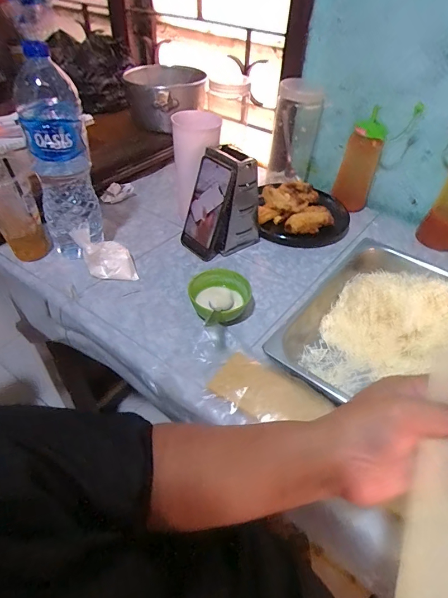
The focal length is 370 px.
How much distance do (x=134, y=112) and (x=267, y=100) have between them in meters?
0.330

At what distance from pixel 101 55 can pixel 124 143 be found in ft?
1.271

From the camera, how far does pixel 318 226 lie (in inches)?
29.18

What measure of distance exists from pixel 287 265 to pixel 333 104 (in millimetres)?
384

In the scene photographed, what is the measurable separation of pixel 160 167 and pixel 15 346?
1272 mm

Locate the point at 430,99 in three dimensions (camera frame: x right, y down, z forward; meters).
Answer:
(0.374, -0.361, 0.673)

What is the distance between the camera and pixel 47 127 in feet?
1.649

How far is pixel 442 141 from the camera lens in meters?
0.703

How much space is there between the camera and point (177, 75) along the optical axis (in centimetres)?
89.6

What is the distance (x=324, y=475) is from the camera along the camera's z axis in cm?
26.4

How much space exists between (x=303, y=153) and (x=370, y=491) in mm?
772

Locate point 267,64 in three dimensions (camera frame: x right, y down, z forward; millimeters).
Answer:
(102, -544, 864)

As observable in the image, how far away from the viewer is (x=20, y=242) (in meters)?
0.604

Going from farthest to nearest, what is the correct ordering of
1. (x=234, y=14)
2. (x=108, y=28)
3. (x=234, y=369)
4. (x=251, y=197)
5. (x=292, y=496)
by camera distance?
(x=108, y=28) > (x=234, y=14) > (x=251, y=197) > (x=234, y=369) > (x=292, y=496)

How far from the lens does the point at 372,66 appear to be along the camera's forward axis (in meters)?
0.718

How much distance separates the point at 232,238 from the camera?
681mm

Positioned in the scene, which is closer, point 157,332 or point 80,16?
point 157,332

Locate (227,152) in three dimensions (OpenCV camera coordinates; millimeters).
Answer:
(5, -248, 633)

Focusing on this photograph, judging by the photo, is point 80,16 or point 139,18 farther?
point 80,16

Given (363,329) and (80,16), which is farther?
(80,16)

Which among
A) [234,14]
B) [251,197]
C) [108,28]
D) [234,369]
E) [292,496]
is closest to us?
[292,496]

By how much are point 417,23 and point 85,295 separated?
726 millimetres

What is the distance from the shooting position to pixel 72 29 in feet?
3.965
